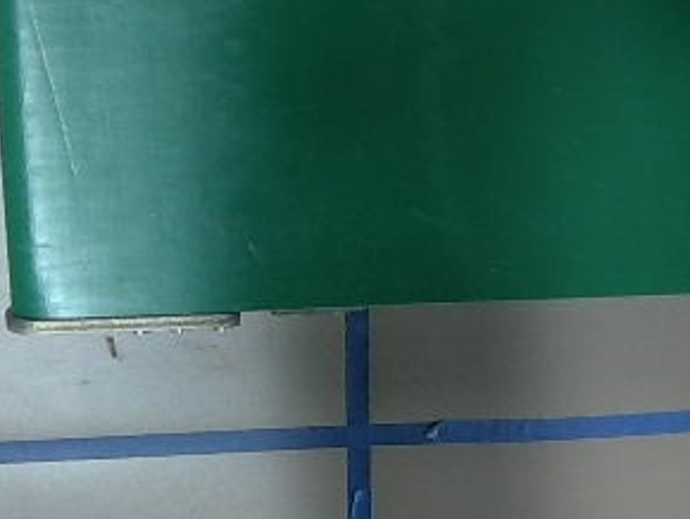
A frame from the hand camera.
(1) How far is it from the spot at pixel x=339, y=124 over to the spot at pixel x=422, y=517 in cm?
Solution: 20.4 centimetres
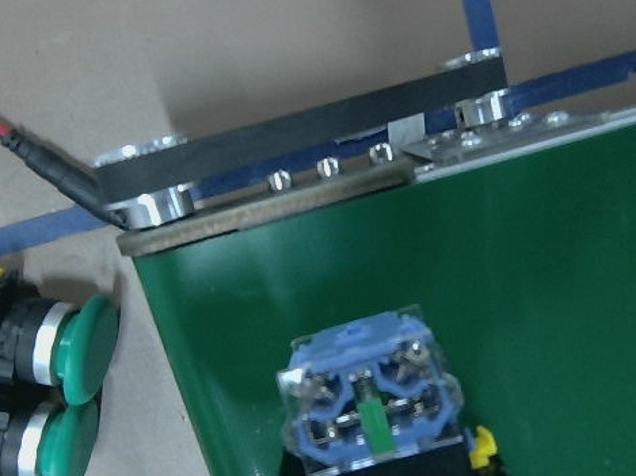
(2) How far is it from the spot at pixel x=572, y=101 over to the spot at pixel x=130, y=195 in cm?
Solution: 16.5 centimetres
